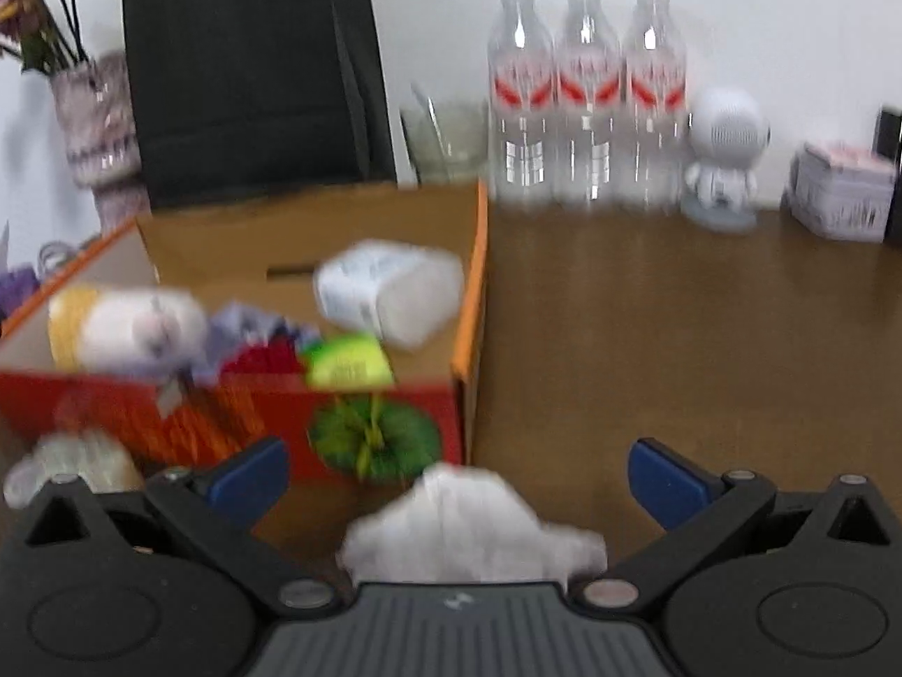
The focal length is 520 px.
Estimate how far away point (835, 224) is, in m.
0.419
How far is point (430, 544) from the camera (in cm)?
18.3
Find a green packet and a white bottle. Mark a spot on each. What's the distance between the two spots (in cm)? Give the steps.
Green packet: pixel (347, 360), depth ≈ 28.4 cm
White bottle: pixel (389, 290), depth ≈ 30.7 cm
Difference in the image plane ≈ 4.5 cm
Depth difference = 30.7 − 28.4 = 2.3 cm
Distance = √(difference in the image plane² + depth difference²) = √(4.5² + 2.3²) = 5.1 cm
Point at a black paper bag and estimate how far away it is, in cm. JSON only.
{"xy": [249, 52], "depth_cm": 39.4}
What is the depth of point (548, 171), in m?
0.493
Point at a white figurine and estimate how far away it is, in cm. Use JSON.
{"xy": [728, 157], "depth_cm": 42.6}
